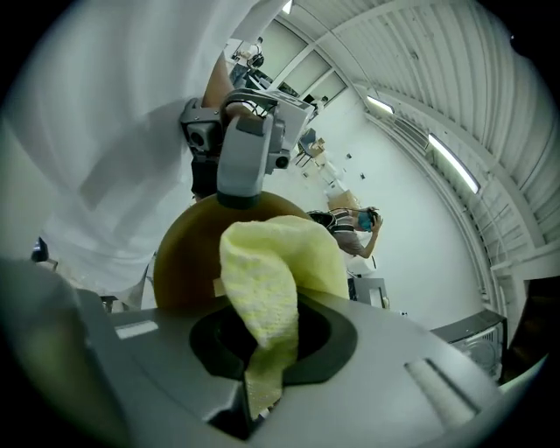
Operator: Depth to the spot at pixel x=338, y=113, please. I need it in m.
Robot: 3.54 metres
Operator: distance from camera to the spot at pixel x=395, y=199 in m?
Robot: 2.61 metres
Operator: What's the camera depth reading for the spot at pixel x=367, y=115 in m?
Robot: 3.37 metres
Operator: Roughly how far is the spot at pixel x=394, y=207 from the spot at pixel x=318, y=169 in the actual scene in m?
Robot: 2.45 metres
